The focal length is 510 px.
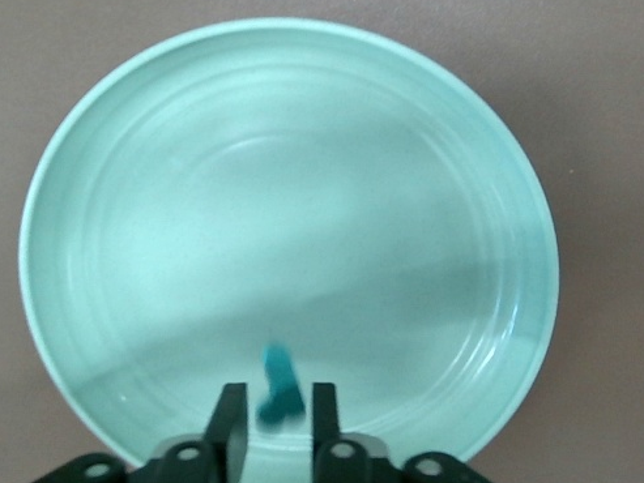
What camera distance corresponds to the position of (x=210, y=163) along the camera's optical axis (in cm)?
18.8

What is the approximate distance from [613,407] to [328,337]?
0.426 ft

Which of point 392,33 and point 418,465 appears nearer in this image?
point 418,465

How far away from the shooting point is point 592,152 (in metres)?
0.190

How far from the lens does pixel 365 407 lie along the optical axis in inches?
8.63

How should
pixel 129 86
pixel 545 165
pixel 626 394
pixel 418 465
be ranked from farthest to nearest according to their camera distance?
pixel 626 394 > pixel 545 165 > pixel 129 86 > pixel 418 465

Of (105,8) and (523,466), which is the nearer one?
(105,8)

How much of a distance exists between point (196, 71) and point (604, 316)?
18.7cm

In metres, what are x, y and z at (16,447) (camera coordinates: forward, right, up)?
(0.242, -0.147, -0.099)

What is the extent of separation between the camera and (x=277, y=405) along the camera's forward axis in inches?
7.65

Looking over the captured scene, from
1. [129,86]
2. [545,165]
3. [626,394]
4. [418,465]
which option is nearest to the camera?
[418,465]

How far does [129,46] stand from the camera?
0.182 m

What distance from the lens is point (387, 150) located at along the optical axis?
183 mm

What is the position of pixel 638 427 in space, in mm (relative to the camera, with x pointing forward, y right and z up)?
(228, 139, -82)

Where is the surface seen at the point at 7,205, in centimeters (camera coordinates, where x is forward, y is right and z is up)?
(20.3, -13.0, 1.5)

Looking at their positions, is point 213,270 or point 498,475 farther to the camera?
point 498,475

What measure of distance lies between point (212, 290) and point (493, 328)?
11.1 cm

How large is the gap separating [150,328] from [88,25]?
12.0 cm

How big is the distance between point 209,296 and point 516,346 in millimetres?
121

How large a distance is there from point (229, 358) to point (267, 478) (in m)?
0.056

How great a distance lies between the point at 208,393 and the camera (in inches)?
8.59

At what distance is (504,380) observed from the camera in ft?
0.653

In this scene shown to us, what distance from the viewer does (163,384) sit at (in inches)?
8.48
